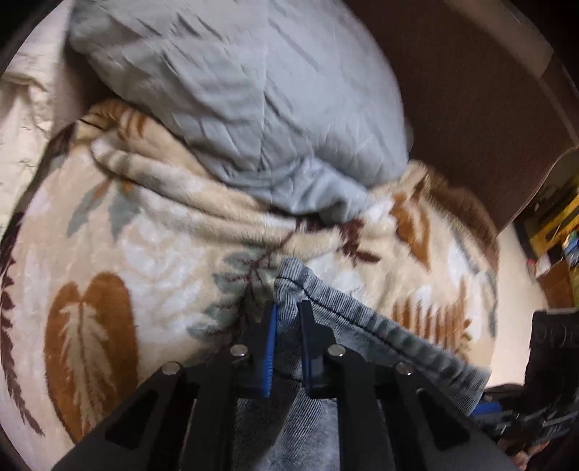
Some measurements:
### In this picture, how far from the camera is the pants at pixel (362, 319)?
13.3 centimeters.

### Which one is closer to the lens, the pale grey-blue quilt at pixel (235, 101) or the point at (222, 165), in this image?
The pale grey-blue quilt at pixel (235, 101).

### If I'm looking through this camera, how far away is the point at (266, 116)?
15.1 centimeters.

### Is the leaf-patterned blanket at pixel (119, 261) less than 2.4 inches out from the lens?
No.

